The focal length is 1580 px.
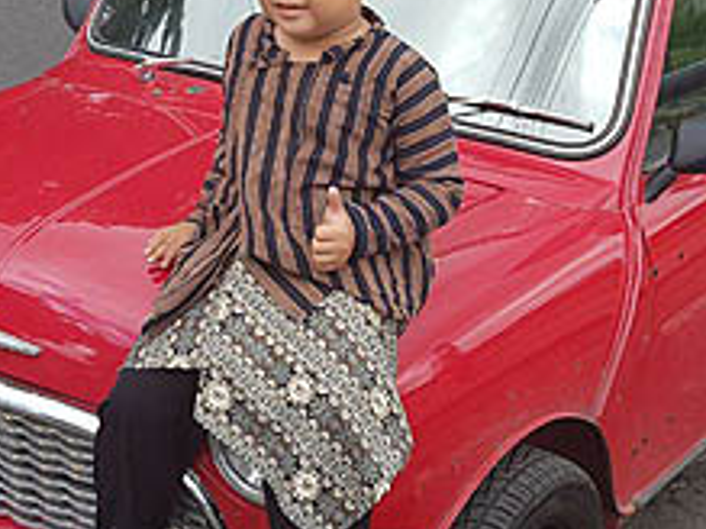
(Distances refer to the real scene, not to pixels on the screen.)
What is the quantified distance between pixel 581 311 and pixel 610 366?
0.19 meters

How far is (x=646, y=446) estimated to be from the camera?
3468mm

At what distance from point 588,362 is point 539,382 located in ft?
0.64

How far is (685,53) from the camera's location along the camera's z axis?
3.56 meters

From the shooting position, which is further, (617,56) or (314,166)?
(617,56)

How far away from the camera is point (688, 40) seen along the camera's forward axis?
3.57 metres

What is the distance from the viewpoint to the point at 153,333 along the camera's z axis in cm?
272

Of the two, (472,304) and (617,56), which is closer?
(472,304)

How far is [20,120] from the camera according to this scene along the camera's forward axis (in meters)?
3.67

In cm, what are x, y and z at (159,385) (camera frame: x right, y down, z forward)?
(-31, 20, 263)

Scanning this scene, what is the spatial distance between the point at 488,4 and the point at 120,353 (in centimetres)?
126

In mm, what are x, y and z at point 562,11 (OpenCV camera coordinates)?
(467, -565, 3488)

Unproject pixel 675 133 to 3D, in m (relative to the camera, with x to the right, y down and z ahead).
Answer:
(0.73, -0.29, 3.51)

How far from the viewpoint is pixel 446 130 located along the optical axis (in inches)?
108

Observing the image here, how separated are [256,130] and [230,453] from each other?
550 mm

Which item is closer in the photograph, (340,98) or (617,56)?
(340,98)

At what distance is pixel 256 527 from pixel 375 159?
2.15 ft

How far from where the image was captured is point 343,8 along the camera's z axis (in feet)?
8.65

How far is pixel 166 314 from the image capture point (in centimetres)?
272

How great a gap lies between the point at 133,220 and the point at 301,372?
620 millimetres

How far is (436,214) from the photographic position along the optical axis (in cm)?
270
